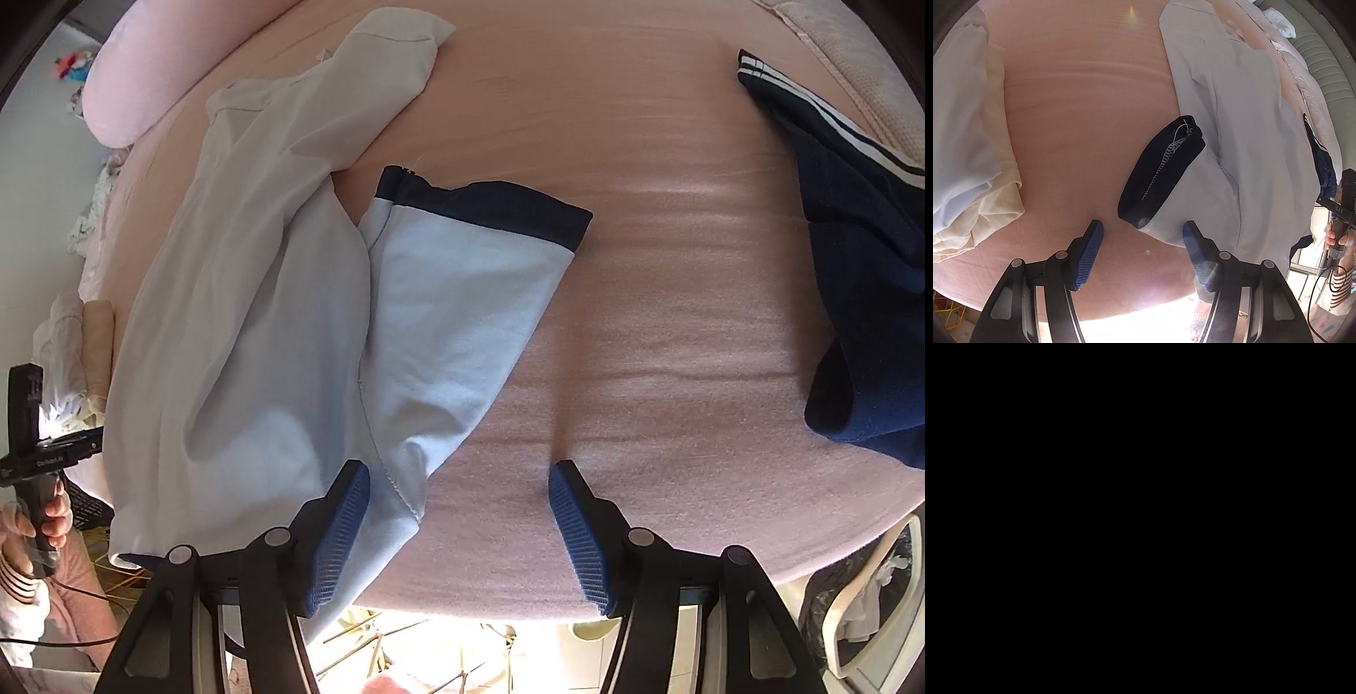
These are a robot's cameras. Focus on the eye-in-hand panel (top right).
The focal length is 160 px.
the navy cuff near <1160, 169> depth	12 centimeters
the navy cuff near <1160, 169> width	4 centimeters
